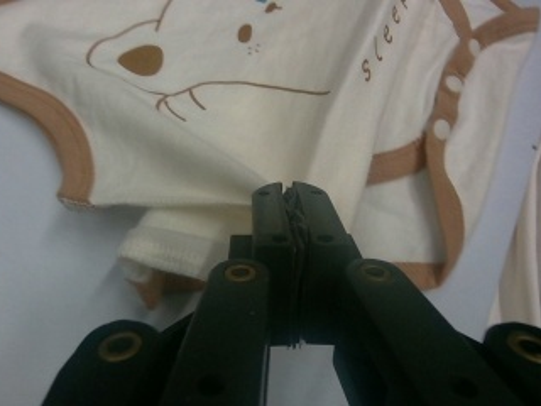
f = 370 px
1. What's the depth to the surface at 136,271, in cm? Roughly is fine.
11 cm
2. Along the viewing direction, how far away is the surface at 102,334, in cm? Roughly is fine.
6 cm
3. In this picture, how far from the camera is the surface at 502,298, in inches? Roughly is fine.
7 in
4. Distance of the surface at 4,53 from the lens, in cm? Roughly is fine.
17 cm
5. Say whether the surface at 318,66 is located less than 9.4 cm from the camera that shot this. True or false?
False
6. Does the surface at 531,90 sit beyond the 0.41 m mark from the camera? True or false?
False
